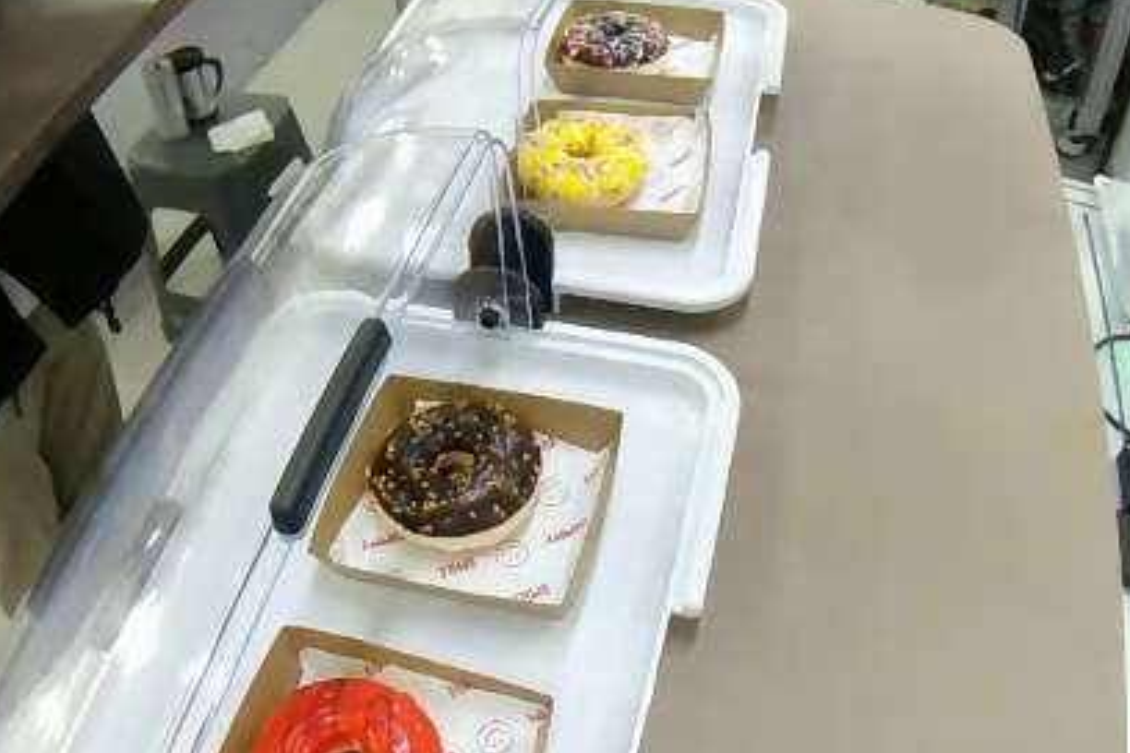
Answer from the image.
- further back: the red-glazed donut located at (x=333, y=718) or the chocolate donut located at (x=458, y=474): chocolate donut
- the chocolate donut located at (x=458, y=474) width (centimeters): 9.2
